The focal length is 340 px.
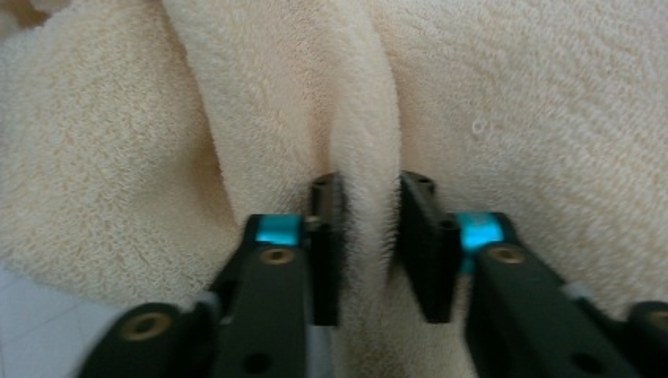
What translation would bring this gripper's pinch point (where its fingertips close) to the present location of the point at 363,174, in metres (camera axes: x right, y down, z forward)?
(-0.001, -0.011, -0.017)

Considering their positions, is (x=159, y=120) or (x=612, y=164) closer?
(x=612, y=164)

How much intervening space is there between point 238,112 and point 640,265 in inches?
4.31

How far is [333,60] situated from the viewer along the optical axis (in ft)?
0.361

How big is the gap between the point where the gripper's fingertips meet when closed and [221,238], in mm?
54

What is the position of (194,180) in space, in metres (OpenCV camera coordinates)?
(-0.052, -0.003, 0.127)

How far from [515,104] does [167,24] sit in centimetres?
10.8

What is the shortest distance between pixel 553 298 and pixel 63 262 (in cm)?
12.3

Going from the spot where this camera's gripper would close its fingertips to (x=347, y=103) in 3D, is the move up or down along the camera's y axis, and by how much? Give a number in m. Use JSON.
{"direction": "up", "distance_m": 0.032}

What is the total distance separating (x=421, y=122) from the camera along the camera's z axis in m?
0.117

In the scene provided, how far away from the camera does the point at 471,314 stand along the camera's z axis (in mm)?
71

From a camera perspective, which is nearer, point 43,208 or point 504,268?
point 504,268

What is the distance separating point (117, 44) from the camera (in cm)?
10.5

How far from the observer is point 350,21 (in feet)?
0.370

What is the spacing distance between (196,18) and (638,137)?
12.2cm

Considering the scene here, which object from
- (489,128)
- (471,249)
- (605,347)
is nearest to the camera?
(605,347)

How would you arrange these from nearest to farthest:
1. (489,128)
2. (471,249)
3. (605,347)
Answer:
(605,347) → (471,249) → (489,128)

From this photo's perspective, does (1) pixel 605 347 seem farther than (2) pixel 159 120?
No

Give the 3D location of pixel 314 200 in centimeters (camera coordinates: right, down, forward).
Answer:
(-0.5, 0.3, 9.2)

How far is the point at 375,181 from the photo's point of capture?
9.5 cm

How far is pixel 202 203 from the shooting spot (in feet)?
0.425

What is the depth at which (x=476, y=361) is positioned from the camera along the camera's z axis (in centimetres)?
7.0

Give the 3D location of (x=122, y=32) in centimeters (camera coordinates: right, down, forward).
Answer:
(-6.6, -4.9, 10.5)

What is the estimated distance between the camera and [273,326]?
0.052m

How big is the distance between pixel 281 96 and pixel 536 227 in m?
0.081

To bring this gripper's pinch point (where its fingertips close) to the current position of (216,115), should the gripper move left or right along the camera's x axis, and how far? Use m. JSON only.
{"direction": "left", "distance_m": 0.043}

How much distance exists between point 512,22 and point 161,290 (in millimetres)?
134
